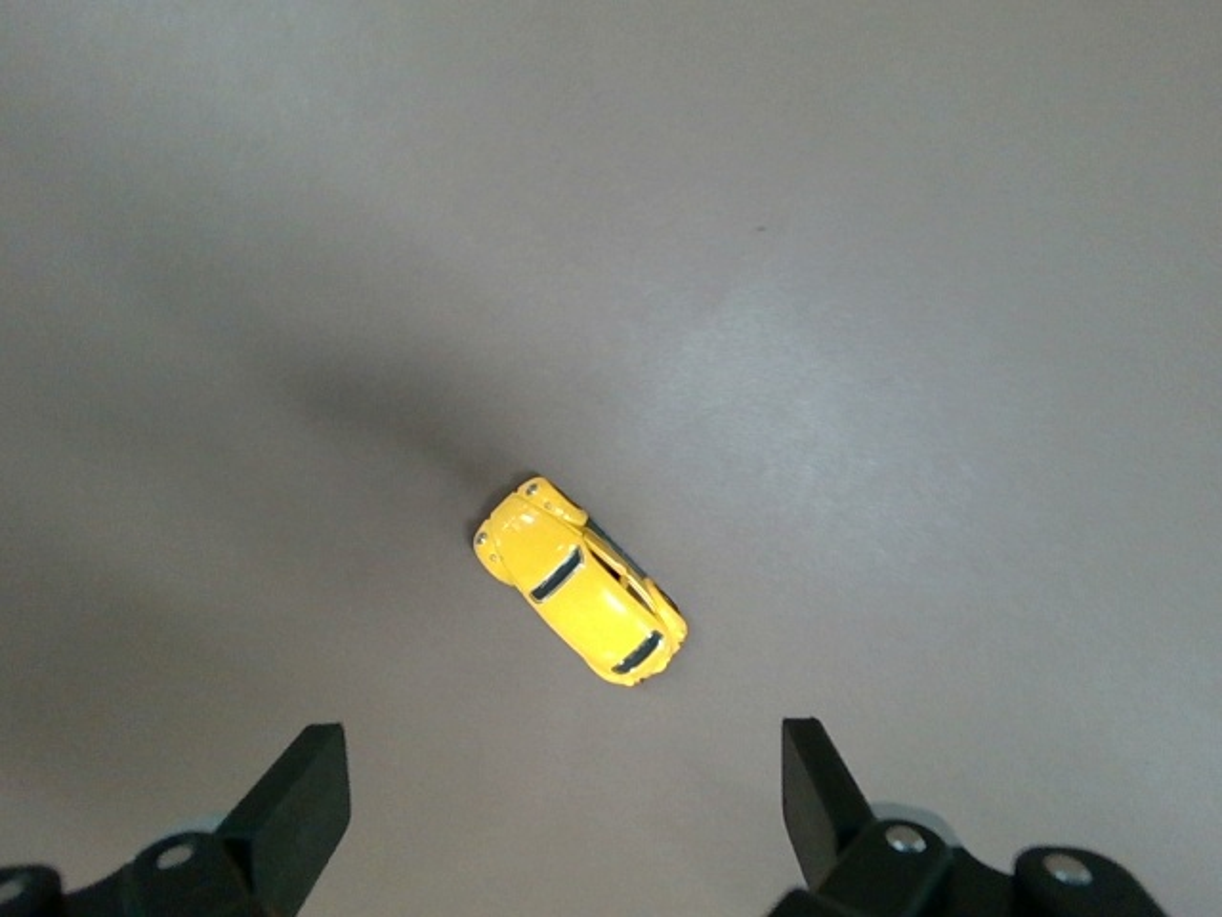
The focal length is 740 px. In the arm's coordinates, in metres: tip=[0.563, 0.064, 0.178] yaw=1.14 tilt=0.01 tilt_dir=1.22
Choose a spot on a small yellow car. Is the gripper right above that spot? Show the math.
Small yellow car: at (541, 543)
Spot straight below the gripper: (583, 572)
Offset right in the picture: about -0.016 m
Offset up in the picture: about 0.011 m
Picture right, in the arm's axes = (cos(yaw), sin(yaw)) = (cos(1.14), sin(1.14)) = (0.418, 0.909)
Picture up, in the arm's axes = (-sin(yaw), cos(yaw)) = (-0.909, 0.418)
Move = offset right * picture right + offset up * picture up = -0.016 * (0.418, 0.909) + 0.011 * (-0.909, 0.418) = (-0.017, -0.010) m
New position = tip + move = (0.563, 0.064) + (-0.017, -0.010) = (0.546, 0.054) m
Distance to move = sqrt((-0.017)^2 + (-0.010)^2) = 0.01972 m
Lined up (within 0.02 m)? 0.01972 < 0.02, so yes
